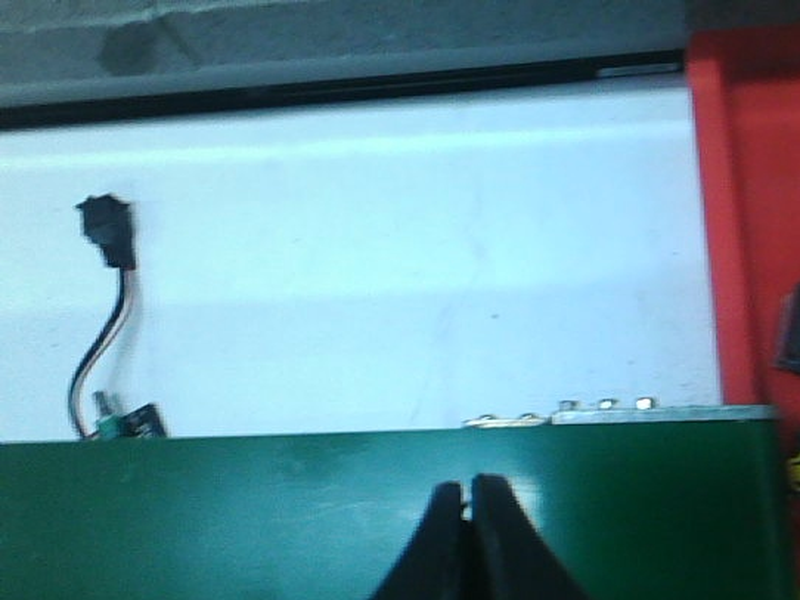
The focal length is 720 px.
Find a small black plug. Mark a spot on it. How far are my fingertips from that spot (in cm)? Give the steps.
Where the fingertips would meet: pixel (486, 537), depth ≈ 11.7 cm
Small black plug: pixel (107, 215), depth ≈ 37.3 cm
Ahead = object depth − fingertip depth = 37.3 − 11.7 = 25.6 cm
Right of the fingertips ≈ -18.7 cm
Down from the fingertips ≈ -9.4 cm
Straight-line distance = √(ahead² + right² + down²) = √(25.6² + (-18.7)² + (-9.4)²) = 33.1 cm
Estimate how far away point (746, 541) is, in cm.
24.3
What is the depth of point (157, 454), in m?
0.279
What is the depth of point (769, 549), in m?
0.242
